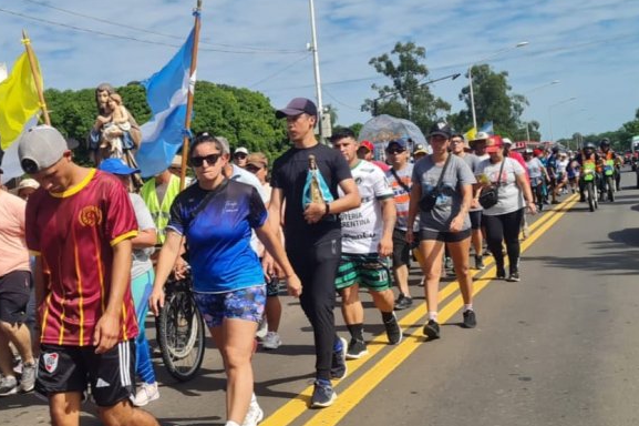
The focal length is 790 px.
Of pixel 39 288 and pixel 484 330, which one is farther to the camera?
pixel 484 330

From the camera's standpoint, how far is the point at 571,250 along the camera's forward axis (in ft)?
42.0

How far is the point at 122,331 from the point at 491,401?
253cm

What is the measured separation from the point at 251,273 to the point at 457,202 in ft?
10.2

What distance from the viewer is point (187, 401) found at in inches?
221

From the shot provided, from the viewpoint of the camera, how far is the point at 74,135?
5902 centimetres

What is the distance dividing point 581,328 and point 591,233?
8602 mm

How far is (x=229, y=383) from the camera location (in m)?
4.44

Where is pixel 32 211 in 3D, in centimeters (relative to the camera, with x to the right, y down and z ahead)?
(-137, -1, 378)

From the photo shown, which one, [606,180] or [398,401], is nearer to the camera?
[398,401]

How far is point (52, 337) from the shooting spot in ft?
12.0

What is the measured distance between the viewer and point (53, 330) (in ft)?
12.0

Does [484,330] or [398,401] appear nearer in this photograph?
[398,401]

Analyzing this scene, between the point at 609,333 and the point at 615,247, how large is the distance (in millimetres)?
6415

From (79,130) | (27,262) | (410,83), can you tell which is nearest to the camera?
(27,262)

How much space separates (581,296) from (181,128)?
4.64 m

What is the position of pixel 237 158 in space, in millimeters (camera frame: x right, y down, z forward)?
(-890, -595, 8615)

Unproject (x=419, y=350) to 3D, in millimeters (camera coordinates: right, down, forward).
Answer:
(823, 1129, 6558)

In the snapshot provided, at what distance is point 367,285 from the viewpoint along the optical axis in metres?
6.49

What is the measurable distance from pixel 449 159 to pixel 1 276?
13.0ft

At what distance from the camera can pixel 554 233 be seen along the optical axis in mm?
15510

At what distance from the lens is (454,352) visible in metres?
6.42

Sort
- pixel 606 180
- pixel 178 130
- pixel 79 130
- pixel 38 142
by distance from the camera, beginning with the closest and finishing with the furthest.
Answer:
pixel 38 142, pixel 178 130, pixel 606 180, pixel 79 130
